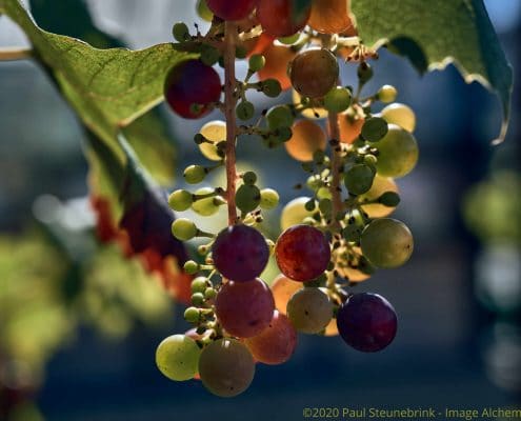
The depth of the purple grape near (366, 322) is 0.297m.
The grape stem near (231, 118) has a depth from the camera of 0.299m.
The red grape near (244, 307) lies at roughly 0.285m from the camera.
Pixel (178, 253) and pixel (319, 317) differ in depth, and the closer of them is pixel (319, 317).
